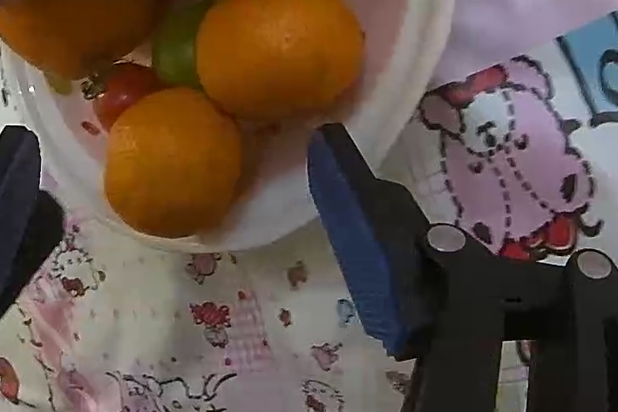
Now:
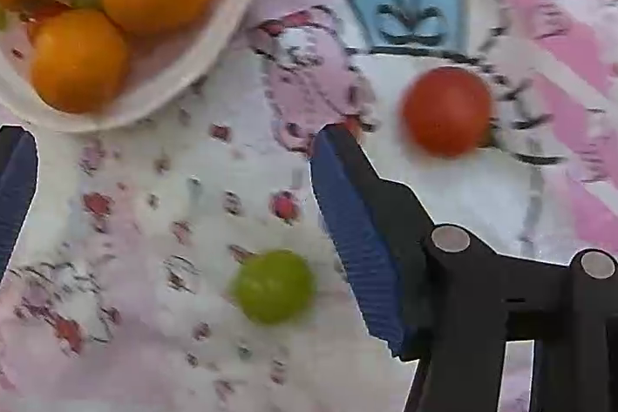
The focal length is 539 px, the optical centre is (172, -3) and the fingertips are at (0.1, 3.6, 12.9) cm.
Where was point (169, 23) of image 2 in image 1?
[304, 101]
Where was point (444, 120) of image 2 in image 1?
out of view
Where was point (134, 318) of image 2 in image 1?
out of view
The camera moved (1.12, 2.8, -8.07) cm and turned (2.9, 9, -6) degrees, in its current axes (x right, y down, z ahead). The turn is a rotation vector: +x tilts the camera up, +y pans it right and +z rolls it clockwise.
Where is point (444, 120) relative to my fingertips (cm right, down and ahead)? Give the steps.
In image 1: out of view, so can't triangulate
Estimated depth ≈ 16.2 cm
Right of the camera ≈ 9.2 cm
Down from the camera ≈ 4.1 cm
From the fingertips = (right, down, depth) − fingertips = (9.2, 4.1, 16.2) − (0.1, 3.6, 12.9) = (9.1, 0.5, 3.3) cm
Between the fingers? no
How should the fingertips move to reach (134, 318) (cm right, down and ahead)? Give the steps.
In image 1: out of view, so can't triangulate
Estimated depth ≈ 23.0 cm
Right of the camera ≈ -1.9 cm
Down from the camera ≈ 15.7 cm
From the fingertips = (right, down, depth) − fingertips = (-1.9, 15.7, 23.0) − (0.1, 3.6, 12.9) = (-2.0, 12.1, 10.1) cm
Between the fingers? no
